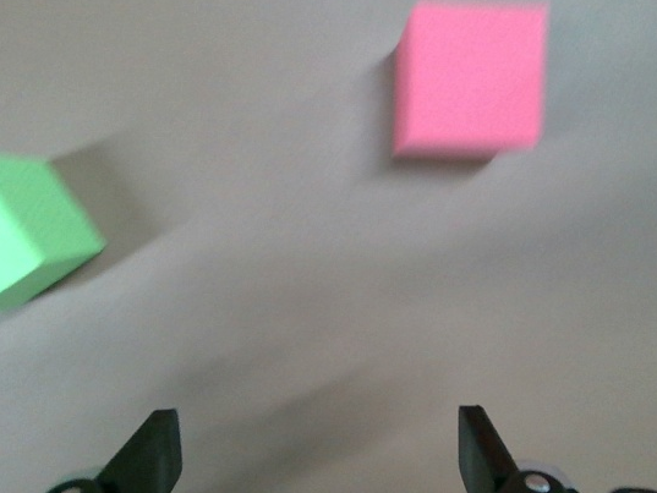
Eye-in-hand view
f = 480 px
(1) Could you estimate how far the spot at (x=82, y=257) is from the camera?
A. 18.9 cm B. 26.7 cm C. 13.4 cm
Solution: B.
(2) Quick one: depth of the red block at (x=472, y=76)?
A. 13.4 cm B. 20.8 cm
Solution: B.
(3) Is the green block at (x=12, y=231) more than 10 cm from where the picture was taken?
A. No B. Yes
Solution: B.
(4) How far do you reckon the red block at (x=472, y=76) is from the green block at (x=12, y=231)?
A. 11.8 cm B. 22.3 cm C. 6.3 cm
Solution: B.
(5) Straight-line distance, the spot at (x=275, y=470) to the spot at (x=652, y=48)?
A. 16.2 cm B. 33.2 cm
Solution: B.
(6) How far is the spot at (x=486, y=31) from me, looking through this camera?
A. 36.5 cm B. 65.0 cm C. 115.6 cm D. 20.5 cm
Solution: D.
(7) Given 12 cm, is the spot at (x=288, y=215) nearer the camera than that?
A. Yes B. No
Solution: B.
